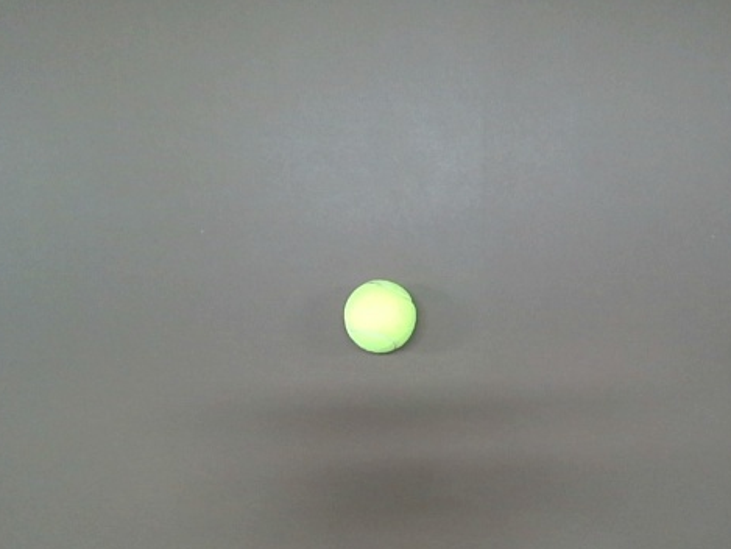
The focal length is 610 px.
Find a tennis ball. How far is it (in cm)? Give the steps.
Position in the image: (377, 306)
Edge pixels: (380, 279), (380, 353)
Size in the image = 353 − 279 = 74 px
Actual size ≈ 6.6 cm
Depth = focal length × actual size ÷ size in the image = 610 × 6.6 ÷ 74 = 54.4 cm
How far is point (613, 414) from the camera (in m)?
0.600
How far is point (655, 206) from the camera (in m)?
0.574
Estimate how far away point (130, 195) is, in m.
0.576
